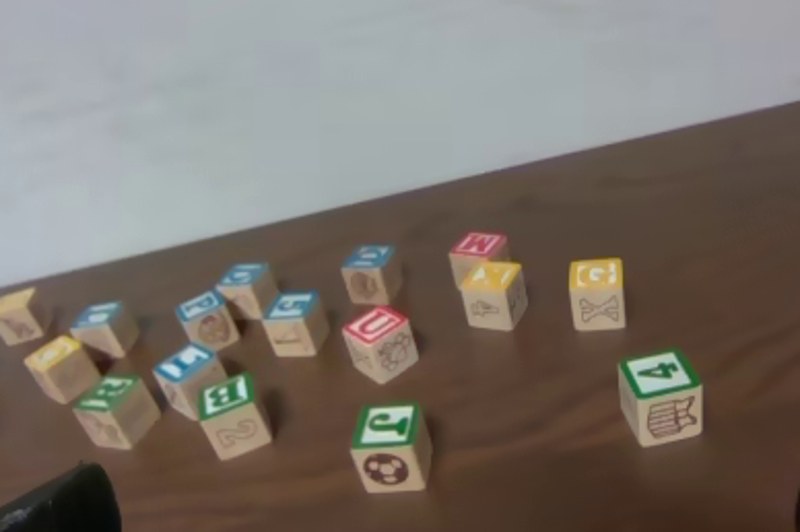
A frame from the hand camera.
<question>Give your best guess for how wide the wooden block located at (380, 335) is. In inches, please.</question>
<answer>approximately 1.5 inches</answer>
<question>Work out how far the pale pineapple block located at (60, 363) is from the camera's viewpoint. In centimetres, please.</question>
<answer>approximately 43.2 centimetres</answer>
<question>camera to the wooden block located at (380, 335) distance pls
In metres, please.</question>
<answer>approximately 0.383 metres</answer>
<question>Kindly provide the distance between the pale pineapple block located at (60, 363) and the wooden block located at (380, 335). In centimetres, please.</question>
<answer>approximately 21.9 centimetres</answer>
